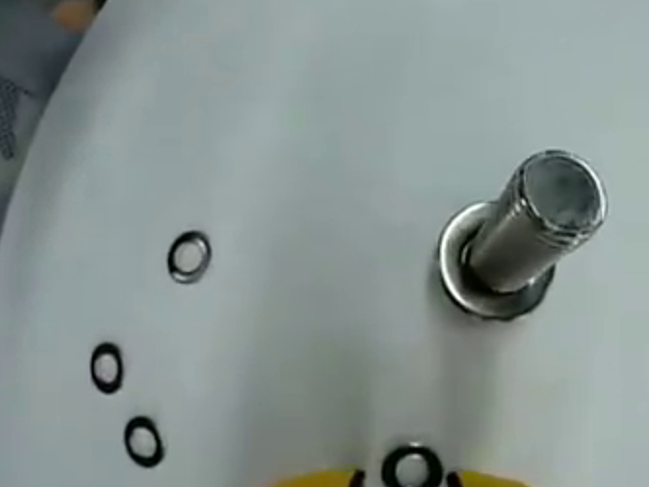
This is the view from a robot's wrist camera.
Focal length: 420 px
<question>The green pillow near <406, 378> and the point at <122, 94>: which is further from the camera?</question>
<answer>not visible</answer>
<question>Give a pixel on a washer, and its distance along the optical axis in inches.</question>
<answer><415, 470>, 4 in</answer>
